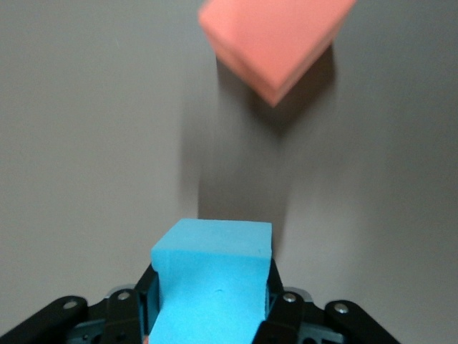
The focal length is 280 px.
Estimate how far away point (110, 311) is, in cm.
10.2
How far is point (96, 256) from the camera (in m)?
0.241
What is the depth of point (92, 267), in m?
0.243
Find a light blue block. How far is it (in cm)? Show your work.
Pixel: (212, 263)
Edge pixels: (159, 281), (265, 283)
Span in pixels = √((265 - 159)² + (283 - 281)²) = 106 px
Physical span ≈ 5.2 cm
Distance from the camera = focal length · physical span / span in pixels = 280 · 5.2 / 106 = 13.7 cm
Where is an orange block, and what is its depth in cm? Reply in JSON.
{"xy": [269, 41], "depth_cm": 14.9}
